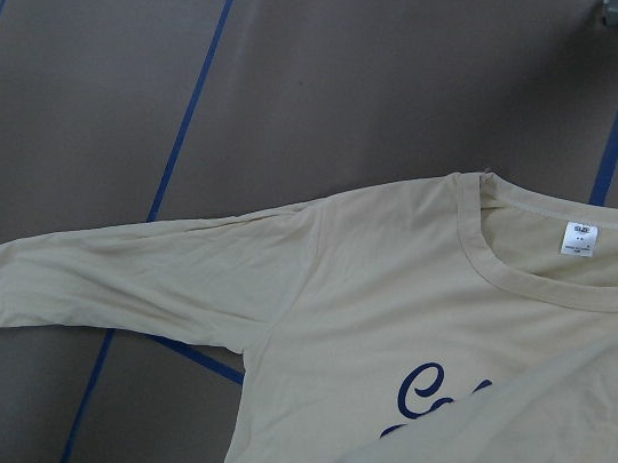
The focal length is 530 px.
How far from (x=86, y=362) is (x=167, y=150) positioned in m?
0.243

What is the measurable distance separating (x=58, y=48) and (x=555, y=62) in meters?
0.585

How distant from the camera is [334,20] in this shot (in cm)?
51.0

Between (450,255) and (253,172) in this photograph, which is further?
(253,172)

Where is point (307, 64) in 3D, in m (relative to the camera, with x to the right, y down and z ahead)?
(-0.002, -0.164, 0.515)

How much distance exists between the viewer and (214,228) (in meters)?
0.523

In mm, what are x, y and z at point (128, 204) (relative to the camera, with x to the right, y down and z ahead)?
(-198, -30, 578)

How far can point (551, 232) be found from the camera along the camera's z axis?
15.82 inches

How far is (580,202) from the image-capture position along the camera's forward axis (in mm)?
397

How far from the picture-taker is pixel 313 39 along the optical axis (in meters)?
0.517

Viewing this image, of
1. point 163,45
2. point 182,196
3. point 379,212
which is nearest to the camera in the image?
point 379,212

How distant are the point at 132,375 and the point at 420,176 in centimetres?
34.5

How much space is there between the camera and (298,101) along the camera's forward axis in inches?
20.16

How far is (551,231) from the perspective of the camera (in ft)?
1.319

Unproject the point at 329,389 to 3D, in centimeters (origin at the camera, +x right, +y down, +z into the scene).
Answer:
(1.7, 13.3, 44.9)

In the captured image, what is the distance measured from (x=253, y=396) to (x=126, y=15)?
47.0cm

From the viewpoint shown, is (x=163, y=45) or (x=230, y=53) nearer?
(x=230, y=53)

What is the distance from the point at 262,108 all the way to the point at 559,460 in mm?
390

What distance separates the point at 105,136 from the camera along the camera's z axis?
0.609 meters

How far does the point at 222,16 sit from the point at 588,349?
0.472 m

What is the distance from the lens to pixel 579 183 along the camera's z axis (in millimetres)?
400

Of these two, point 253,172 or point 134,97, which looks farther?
point 134,97

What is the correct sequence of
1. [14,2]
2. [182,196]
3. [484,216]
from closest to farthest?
[484,216] < [182,196] < [14,2]
